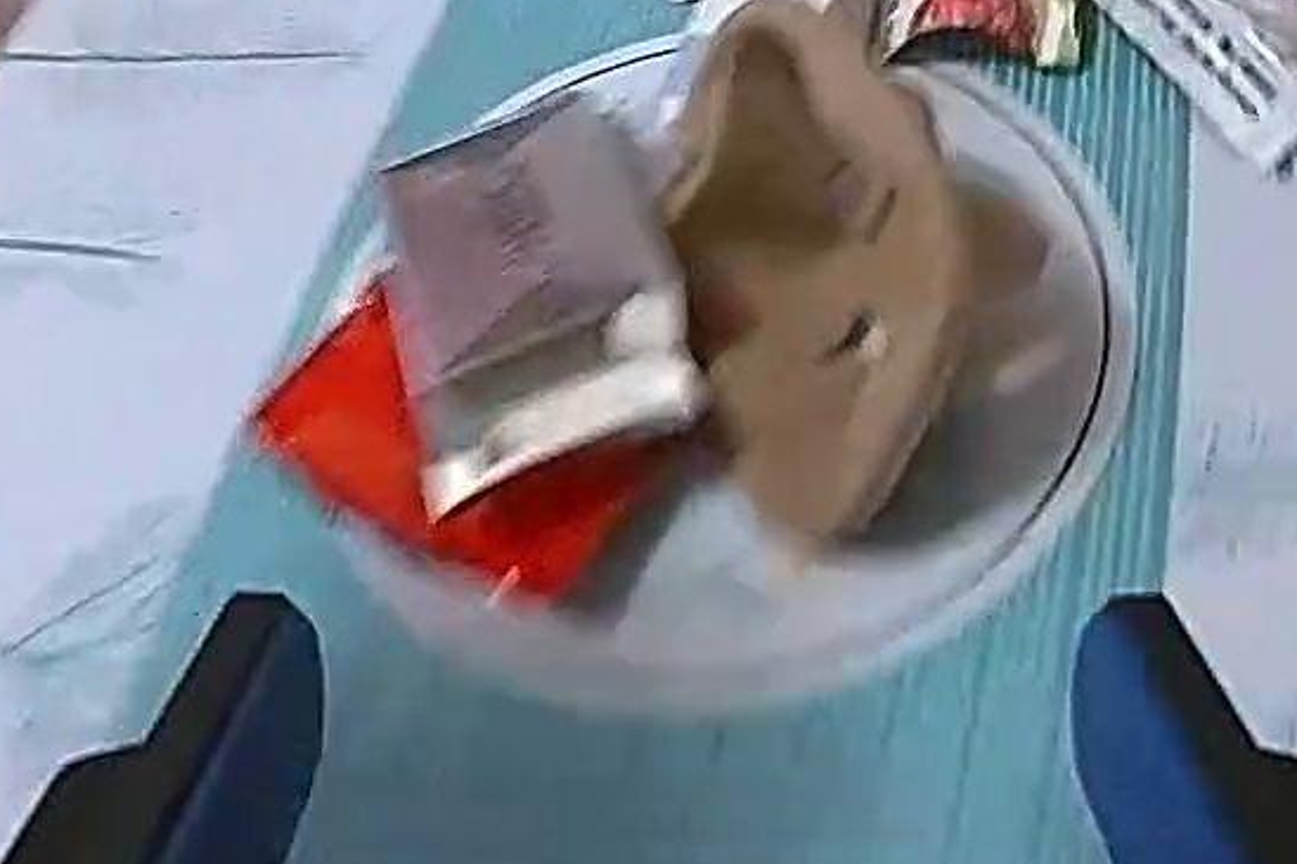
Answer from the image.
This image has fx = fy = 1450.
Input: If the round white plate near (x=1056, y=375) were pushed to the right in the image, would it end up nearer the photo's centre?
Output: No
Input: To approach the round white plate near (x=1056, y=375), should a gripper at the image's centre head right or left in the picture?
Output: Right
